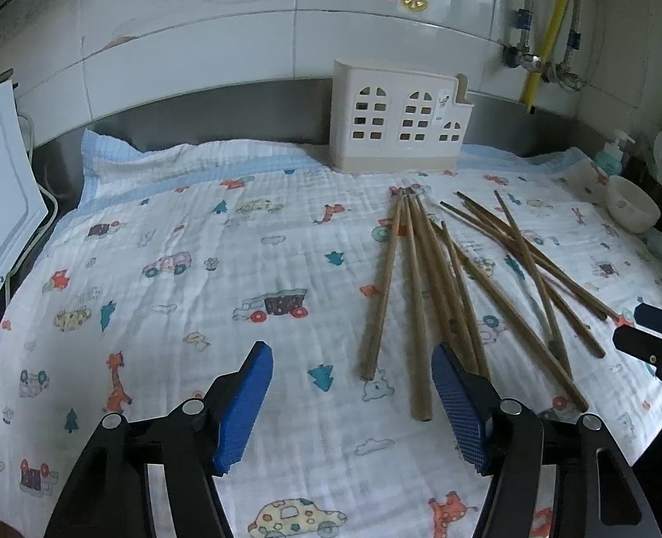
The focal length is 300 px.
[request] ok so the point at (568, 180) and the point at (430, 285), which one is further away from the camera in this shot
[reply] point at (568, 180)
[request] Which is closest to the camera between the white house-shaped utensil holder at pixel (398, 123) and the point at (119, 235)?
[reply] point at (119, 235)
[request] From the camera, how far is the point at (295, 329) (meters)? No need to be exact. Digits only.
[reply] 0.20
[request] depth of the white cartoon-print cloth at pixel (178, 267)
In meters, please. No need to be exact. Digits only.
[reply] 0.24
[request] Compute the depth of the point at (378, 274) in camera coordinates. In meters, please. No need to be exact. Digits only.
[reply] 0.24
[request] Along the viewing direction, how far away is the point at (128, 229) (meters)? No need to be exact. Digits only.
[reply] 0.29
